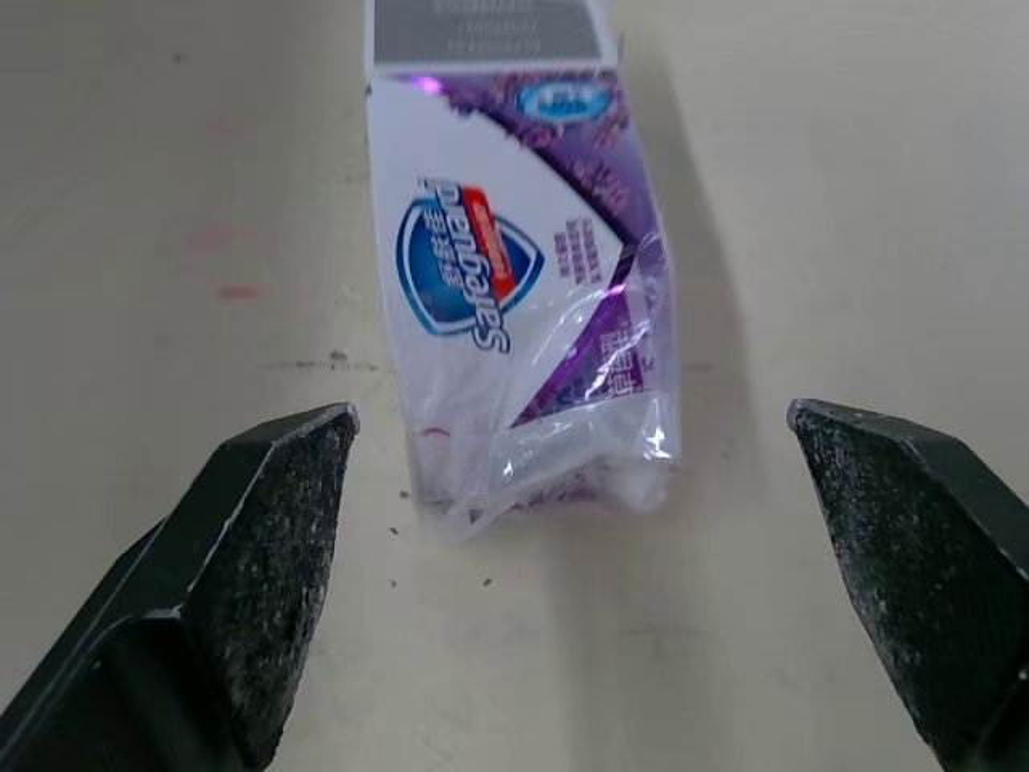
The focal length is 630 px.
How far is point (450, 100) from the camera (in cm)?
14.1
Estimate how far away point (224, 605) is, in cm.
6.2
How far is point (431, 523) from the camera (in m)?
0.135
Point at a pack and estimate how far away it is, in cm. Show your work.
Location: (520, 298)
Edge pixels: (381, 273), (663, 245)
Size in the image = √((663 − 381)² + (273 − 245)²) = 283 px
Physical size ≈ 5.9 cm
Distance = focal length × physical size / size in the image = 630 × 5.9 / 283 = 13.1 cm
